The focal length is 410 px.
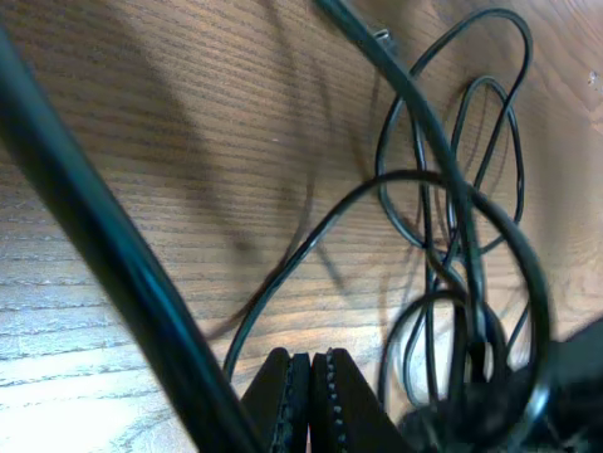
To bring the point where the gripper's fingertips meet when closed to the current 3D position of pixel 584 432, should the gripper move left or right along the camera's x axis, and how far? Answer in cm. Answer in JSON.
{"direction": "right", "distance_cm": 8.0}

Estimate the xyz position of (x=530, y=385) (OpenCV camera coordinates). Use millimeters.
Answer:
(56, 39, 97)

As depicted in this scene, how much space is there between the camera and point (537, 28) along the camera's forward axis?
0.313 metres

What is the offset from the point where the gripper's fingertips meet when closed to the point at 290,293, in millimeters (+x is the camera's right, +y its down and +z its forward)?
(-6, -3, 91)

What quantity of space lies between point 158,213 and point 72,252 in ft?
0.094

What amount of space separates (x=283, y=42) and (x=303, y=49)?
0.011 metres

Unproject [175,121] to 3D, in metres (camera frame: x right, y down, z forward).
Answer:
(-0.042, -0.035, 0.138)

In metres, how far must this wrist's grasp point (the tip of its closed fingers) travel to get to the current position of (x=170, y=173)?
0.082

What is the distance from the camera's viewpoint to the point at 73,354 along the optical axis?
129mm

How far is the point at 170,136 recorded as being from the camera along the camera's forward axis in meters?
0.138

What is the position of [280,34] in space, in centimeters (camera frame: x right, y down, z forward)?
(-0.8, -7.5, 16.0)

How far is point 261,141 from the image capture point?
16.2cm

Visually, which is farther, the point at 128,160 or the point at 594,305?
the point at 594,305

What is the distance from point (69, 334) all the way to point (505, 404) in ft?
0.413

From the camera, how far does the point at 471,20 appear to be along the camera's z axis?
0.806 ft

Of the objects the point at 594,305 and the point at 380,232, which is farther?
the point at 594,305

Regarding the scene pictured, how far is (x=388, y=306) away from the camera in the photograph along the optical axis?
24.1 cm

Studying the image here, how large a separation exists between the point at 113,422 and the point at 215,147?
0.102 m

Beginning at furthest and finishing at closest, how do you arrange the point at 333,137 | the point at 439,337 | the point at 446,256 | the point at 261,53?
the point at 439,337 > the point at 446,256 > the point at 333,137 > the point at 261,53

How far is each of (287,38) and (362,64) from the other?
0.046 m

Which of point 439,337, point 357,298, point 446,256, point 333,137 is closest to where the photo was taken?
point 333,137

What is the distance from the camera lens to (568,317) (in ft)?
1.734

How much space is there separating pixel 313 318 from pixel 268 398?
13.1 centimetres

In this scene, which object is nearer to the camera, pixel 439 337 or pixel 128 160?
pixel 128 160

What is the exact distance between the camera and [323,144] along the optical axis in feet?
0.605

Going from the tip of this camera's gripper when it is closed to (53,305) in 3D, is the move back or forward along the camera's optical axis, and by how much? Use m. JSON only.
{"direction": "forward", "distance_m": 0.028}

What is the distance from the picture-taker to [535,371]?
0.323 ft
